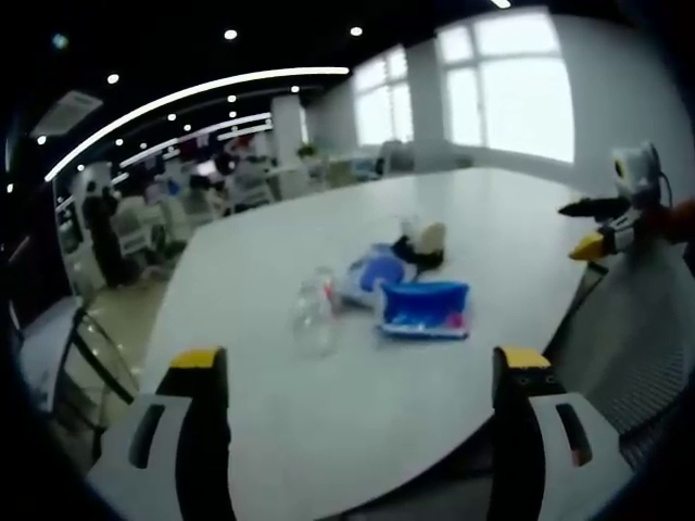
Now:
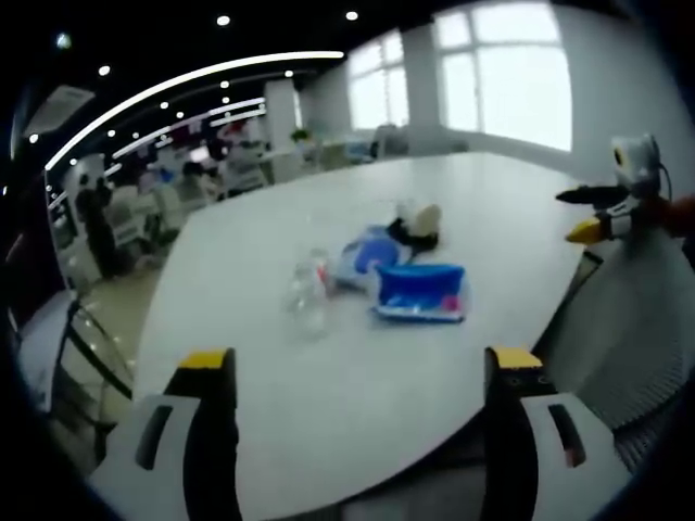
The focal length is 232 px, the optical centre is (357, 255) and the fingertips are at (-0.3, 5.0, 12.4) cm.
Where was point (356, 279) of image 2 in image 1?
[362, 297]
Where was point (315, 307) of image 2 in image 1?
[321, 325]
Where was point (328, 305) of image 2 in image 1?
[334, 323]
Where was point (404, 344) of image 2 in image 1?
[409, 361]
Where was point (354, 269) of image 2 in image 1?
[360, 287]
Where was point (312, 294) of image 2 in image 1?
[318, 311]
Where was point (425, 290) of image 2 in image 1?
[429, 307]
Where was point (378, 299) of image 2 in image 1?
[383, 316]
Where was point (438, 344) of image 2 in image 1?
[442, 361]
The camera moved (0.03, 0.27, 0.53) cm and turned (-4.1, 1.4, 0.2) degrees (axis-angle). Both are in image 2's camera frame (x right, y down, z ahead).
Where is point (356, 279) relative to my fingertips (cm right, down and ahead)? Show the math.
Same point in image 1: (362, 297)
Lens distortion: small
Corrected for the turn = (362, 297) rotated by (4.1, -1.4, -0.2) degrees = (356, 280)
Shift in y = 280 - 279 = 1 px, too small to triangulate
Depth ≈ 35.0 cm
Right of the camera = (x - centre x) × depth / focal length = (356 - 357) × 35.0 / 232 = -0.2 cm
Down from the camera = (y - centre y) × depth / focal length = (279 - 255) × 35.0 / 232 = 3.6 cm
Offset = (right, down, depth) - fingertips = (-0.2, 3.6, 35.0) - (-0.3, 5.0, 12.4) = (0.1, -1.4, 22.6) cm
If I closed now, would that point be between the fingertips? no
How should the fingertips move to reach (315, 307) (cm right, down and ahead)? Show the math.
Same point in image 1: (321, 325)
Lens distortion: small
Corrected for the turn = (321, 325) rotated by (4.1, -1.4, -0.2) degrees = (316, 308)
Shift in x = 316 - 315 = 1 px, too small to triangulate
Depth ≈ 30.8 cm
Right of the camera ≈ -5.8 cm
Down from the camera ≈ 7.2 cm
Offset = (right, down, depth) - fingertips = (-5.8, 7.2, 30.8) - (-0.3, 5.0, 12.4) = (-5.5, 2.2, 18.4) cm
If I closed now, would that point be between the fingertips? no
